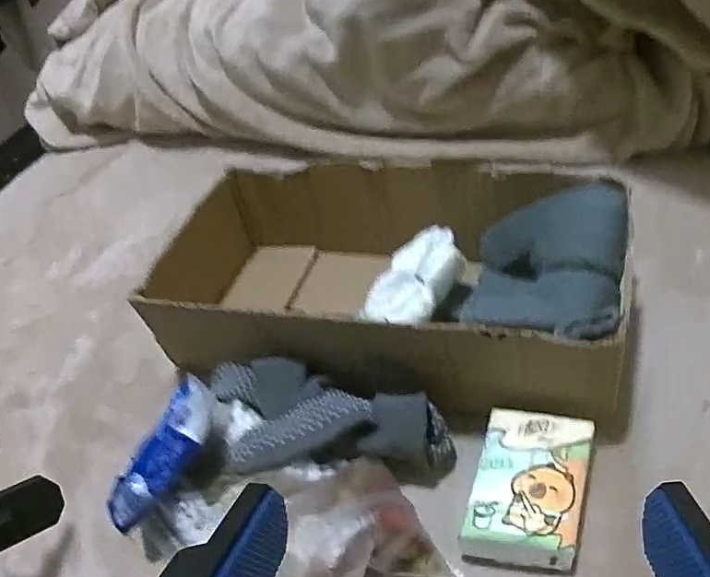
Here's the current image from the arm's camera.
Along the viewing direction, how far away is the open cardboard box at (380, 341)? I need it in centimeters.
Around 24.3 cm.
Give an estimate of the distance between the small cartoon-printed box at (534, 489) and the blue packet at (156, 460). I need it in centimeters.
Around 16.3 cm.
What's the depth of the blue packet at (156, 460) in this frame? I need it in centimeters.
Around 23.6 cm.
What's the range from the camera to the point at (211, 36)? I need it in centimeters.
Around 54.9 cm.
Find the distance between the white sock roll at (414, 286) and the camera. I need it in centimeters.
Around 29.2 cm.
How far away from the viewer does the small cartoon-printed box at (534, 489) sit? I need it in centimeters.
Around 20.4 cm.
